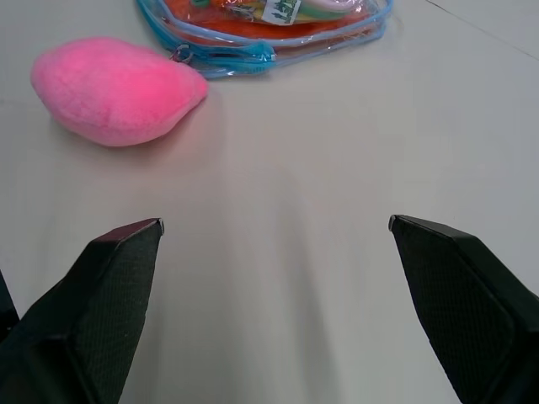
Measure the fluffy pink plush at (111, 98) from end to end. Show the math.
Actual size ≈ 5.8 cm
Edge pixels: (93, 141), (135, 45)
Size in the image = sqrt((135 - 93)^2 + (141 - 45)^2) = 105 px
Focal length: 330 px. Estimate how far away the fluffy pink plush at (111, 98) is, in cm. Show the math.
Distance from the camera = focal length * actual size / size in the image = 330 * 5.8 / 105 = 18.2 cm
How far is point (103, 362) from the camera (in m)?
0.062
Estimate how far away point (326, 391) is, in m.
0.151
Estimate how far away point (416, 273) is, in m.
0.088
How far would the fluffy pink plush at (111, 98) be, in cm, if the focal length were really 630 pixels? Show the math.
Distance from the camera = focal length * actual size / size in the image = 630 * 5.8 / 105 = 34.8 cm
